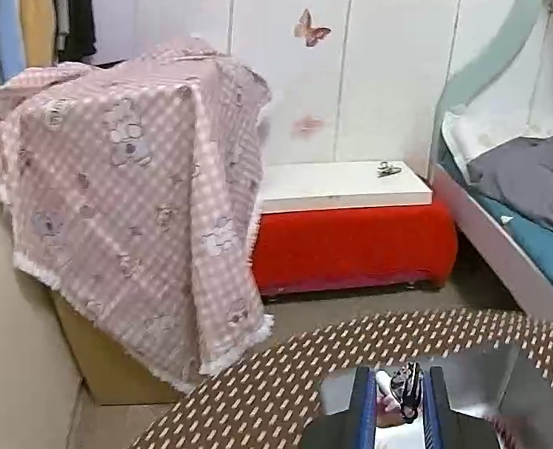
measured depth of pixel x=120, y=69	109 cm
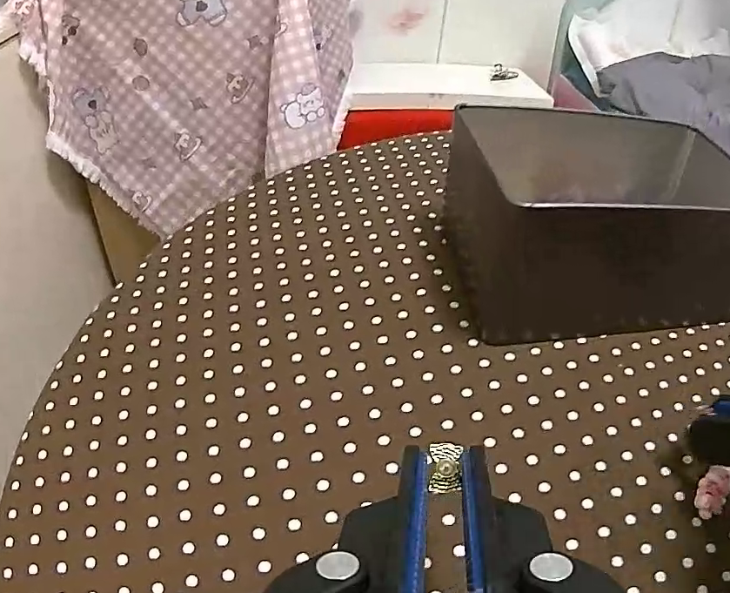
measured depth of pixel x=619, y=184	27 cm
